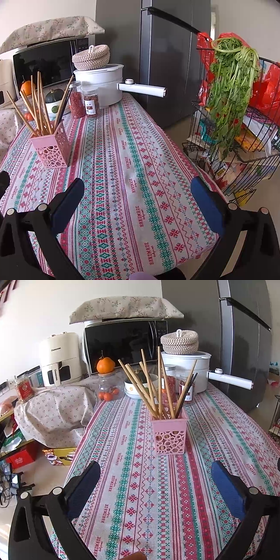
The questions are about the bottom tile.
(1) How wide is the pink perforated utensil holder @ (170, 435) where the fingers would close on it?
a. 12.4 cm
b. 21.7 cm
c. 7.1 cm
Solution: c
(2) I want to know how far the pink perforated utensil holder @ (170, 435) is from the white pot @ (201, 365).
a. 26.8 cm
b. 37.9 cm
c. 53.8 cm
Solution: b
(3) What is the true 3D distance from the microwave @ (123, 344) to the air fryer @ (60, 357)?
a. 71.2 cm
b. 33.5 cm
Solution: b
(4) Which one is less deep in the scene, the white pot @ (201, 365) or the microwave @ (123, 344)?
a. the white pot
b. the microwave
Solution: a
